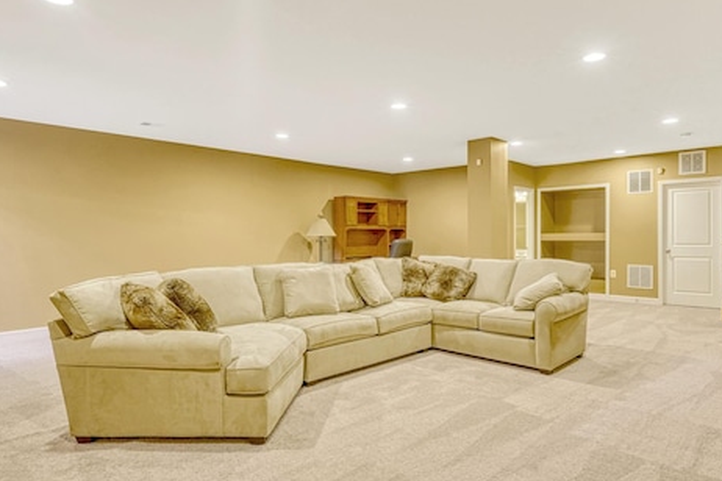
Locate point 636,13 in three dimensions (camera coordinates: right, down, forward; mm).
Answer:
(1607, -1321, 2520)

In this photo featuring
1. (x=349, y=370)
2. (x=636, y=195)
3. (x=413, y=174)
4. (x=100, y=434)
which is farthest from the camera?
(x=413, y=174)

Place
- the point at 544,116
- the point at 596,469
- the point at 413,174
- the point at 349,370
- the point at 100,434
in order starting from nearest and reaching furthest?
the point at 596,469, the point at 100,434, the point at 349,370, the point at 544,116, the point at 413,174

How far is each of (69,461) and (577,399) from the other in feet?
9.95

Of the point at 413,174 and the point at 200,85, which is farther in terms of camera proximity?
the point at 413,174

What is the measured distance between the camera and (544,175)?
8.33 m

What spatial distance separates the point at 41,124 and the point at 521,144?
5.97m

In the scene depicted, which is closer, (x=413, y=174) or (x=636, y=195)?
(x=636, y=195)

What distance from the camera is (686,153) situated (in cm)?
669

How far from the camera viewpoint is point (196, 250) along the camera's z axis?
664 centimetres

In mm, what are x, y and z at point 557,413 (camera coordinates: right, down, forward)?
(1251, 1098, 2776)

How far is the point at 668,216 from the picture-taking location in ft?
22.7

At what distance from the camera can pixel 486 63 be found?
10.9 feet

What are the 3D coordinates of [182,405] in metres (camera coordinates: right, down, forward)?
(-0.97, 0.90, 2.54)

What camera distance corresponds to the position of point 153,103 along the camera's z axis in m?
4.51

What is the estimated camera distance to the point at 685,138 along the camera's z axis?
582cm

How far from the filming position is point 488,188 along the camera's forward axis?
5.58 m

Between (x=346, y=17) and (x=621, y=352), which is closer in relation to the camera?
(x=346, y=17)

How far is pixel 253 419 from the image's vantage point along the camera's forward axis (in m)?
2.51

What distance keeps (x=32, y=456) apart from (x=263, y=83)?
9.70 ft

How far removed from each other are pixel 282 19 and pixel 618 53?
2.32 metres

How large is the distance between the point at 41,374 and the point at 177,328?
79.9 inches

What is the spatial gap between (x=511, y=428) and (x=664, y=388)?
147 cm
